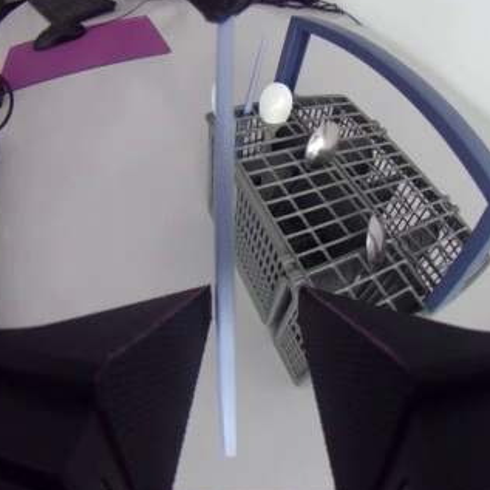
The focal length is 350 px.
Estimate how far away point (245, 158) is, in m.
0.268
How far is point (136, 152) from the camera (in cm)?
42.0
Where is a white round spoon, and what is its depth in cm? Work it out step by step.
Position in the image: (274, 101)
Edge pixels: (275, 82), (275, 127)
Apparent size = 127 - 82 = 45 px
Physical size ≈ 3.7 cm
Depth = focal length * physical size / apparent size = 350 * 3.7 / 45 = 28.8 cm
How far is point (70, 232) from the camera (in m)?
0.330
